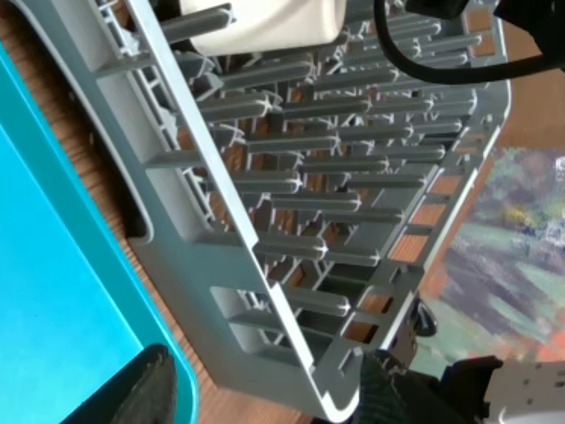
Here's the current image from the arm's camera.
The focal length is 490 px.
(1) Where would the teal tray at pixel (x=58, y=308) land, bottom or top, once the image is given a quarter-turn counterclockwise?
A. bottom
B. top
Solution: A
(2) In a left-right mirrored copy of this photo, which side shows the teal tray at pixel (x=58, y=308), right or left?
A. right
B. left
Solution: A
